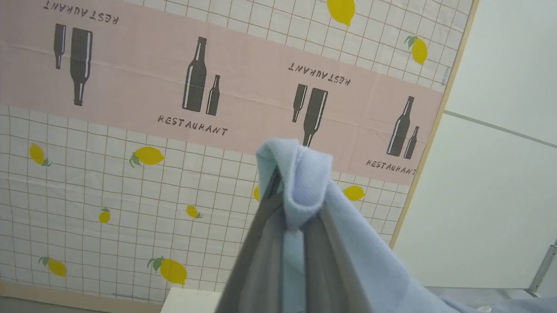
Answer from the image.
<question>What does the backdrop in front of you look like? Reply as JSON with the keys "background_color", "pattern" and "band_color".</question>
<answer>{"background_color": "white", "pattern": "grid lines with yellow lemons", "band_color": "pink"}</answer>
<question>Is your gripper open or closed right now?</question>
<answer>My gripper looks closed, pinching a piece of light blue fabric.</answer>
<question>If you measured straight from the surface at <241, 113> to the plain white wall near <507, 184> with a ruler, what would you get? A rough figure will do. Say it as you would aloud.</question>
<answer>One hundred thirty centimetres</answer>
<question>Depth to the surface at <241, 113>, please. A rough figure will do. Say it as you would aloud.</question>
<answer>Sixty centimetres</answer>
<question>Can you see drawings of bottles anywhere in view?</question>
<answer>Yes, there are dark bottle drawings in view.</answer>
